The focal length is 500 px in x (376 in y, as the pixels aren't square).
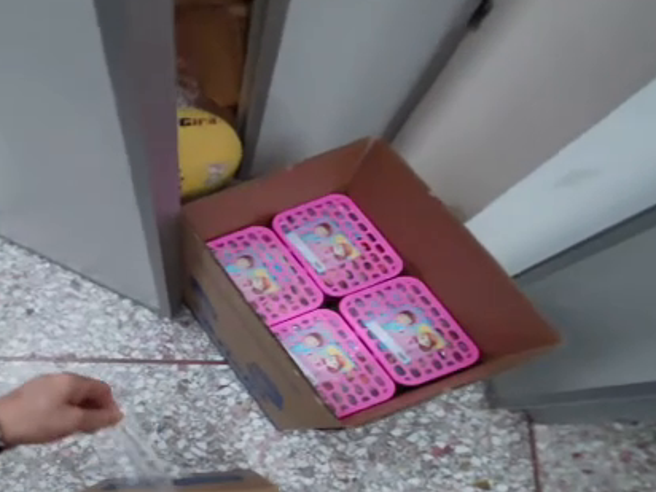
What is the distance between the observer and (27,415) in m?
0.27

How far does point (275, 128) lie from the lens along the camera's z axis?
1.08 m

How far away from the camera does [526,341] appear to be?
2.422ft

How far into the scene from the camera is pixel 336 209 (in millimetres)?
890

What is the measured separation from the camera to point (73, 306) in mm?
982

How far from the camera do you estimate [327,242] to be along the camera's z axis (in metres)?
0.86

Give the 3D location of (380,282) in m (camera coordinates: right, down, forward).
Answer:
(0.076, 0.078, 0.841)

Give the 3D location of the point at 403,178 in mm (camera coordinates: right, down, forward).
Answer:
(86, -104, 790)

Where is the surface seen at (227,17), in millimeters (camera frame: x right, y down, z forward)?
(-176, -459, 961)

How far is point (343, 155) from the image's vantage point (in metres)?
0.84

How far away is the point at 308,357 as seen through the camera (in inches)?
29.10

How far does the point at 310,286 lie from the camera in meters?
0.81
